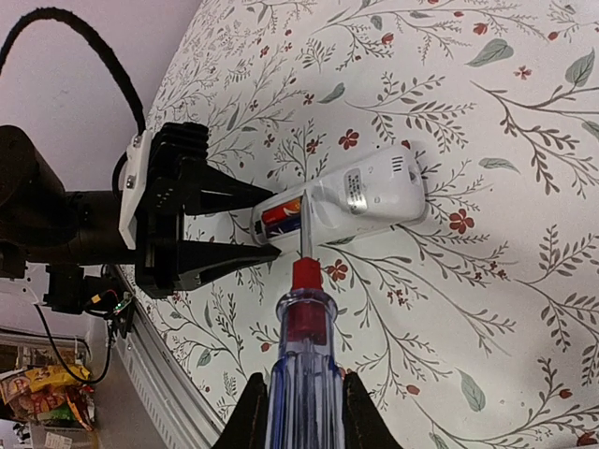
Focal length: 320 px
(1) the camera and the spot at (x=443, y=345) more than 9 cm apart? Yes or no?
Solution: yes
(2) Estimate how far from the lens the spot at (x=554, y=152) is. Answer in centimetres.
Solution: 13.0 cm
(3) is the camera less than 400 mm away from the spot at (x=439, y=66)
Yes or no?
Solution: yes
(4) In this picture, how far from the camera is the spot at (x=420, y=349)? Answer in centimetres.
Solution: 16.3 cm
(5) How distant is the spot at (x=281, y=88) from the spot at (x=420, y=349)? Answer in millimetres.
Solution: 263 mm
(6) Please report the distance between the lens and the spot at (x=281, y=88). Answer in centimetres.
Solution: 30.0 cm
